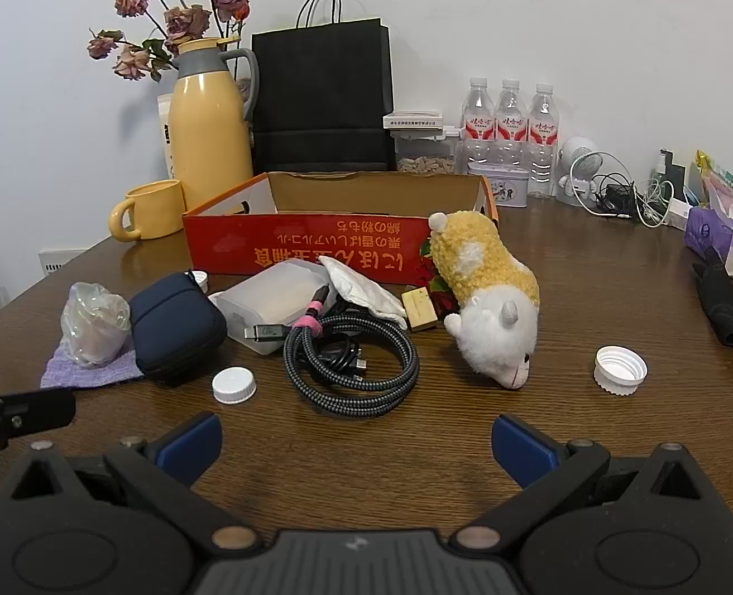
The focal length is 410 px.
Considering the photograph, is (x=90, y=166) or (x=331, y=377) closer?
(x=331, y=377)

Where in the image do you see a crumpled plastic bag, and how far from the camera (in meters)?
(95, 323), 0.277 meters

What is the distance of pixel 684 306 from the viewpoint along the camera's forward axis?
36.1cm

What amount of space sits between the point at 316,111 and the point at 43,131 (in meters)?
0.957

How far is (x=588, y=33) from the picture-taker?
610 mm

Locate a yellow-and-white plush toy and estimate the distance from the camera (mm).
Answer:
(490,295), 271 mm

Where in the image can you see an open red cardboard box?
[302, 245]

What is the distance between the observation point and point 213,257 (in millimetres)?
435

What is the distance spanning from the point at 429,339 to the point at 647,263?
369mm

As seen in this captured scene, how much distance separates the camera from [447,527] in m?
0.176

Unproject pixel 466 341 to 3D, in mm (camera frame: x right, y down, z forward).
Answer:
(62, 27, 254)

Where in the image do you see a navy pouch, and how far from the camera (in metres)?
(176, 326), 0.275 metres

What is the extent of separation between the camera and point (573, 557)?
0.046 m

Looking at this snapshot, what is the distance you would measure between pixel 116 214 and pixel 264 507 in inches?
20.76

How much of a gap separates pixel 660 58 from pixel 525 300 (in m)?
0.783

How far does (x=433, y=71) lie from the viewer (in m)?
0.721

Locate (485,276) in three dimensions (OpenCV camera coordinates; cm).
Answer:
(8.6, -1.6, 29.2)

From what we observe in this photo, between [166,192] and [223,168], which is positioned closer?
[166,192]

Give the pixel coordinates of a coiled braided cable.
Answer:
(352, 362)

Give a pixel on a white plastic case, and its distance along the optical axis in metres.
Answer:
(274, 301), 0.308 metres

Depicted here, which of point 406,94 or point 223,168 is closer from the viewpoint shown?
point 223,168

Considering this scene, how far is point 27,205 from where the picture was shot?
3.496 ft

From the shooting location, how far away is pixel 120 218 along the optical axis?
542 mm
